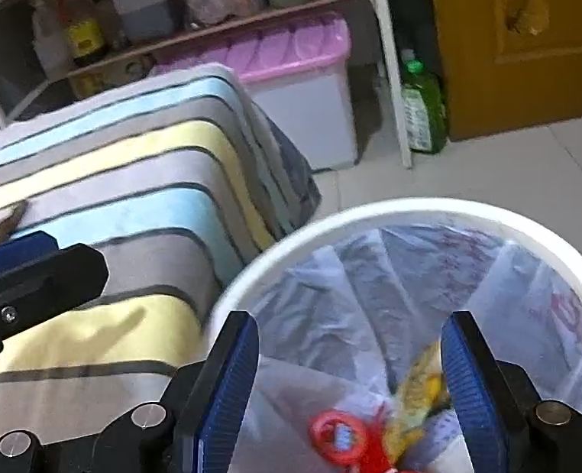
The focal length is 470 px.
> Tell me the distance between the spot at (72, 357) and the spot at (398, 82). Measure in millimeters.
914 millimeters
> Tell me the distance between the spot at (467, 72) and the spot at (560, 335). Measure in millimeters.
918 millimeters
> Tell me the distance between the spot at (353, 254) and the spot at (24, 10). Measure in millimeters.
1391 millimeters
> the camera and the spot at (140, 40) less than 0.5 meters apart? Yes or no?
no
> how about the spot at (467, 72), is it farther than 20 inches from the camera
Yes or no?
yes
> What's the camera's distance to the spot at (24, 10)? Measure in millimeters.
1160 millimeters
